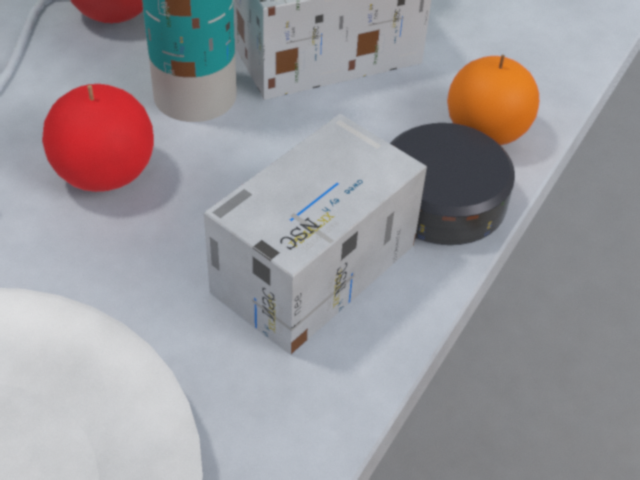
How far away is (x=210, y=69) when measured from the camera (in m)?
0.660

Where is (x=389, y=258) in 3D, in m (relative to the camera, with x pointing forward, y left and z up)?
(0.599, -0.043, -0.011)

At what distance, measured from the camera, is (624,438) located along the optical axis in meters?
1.515

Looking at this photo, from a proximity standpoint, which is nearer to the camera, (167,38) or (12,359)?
(12,359)

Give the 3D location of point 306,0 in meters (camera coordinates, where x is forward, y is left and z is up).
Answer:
(0.658, 0.009, 0.161)

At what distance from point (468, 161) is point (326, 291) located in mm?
140

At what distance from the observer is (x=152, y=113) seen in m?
0.695

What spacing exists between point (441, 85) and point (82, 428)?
0.369m

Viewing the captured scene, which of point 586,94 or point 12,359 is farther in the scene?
point 586,94

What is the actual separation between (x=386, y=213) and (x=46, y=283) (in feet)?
0.687

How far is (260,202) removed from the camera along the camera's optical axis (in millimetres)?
542

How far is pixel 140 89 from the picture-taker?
712 mm

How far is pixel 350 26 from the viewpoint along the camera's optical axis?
2.261 ft

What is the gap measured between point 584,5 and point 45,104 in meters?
0.436

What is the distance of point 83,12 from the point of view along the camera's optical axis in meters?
0.741

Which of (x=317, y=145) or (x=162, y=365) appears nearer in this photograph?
(x=162, y=365)

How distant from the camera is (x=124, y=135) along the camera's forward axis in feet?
1.975
